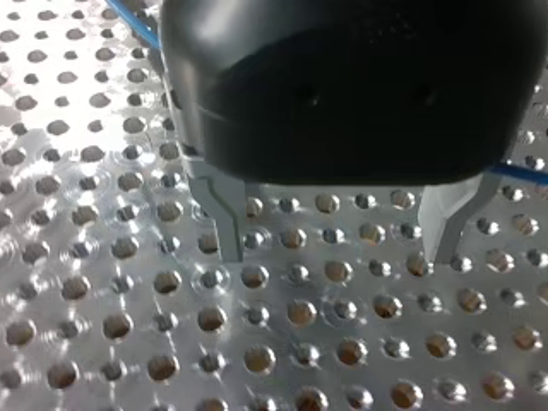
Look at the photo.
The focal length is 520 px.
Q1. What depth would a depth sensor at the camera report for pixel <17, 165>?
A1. 0.196m

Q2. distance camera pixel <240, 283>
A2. 0.170m

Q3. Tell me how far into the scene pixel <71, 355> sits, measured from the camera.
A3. 0.156m

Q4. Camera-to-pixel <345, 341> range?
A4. 0.160m

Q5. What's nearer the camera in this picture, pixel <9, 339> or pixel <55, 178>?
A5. Pixel <9, 339>

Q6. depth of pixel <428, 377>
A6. 0.154m

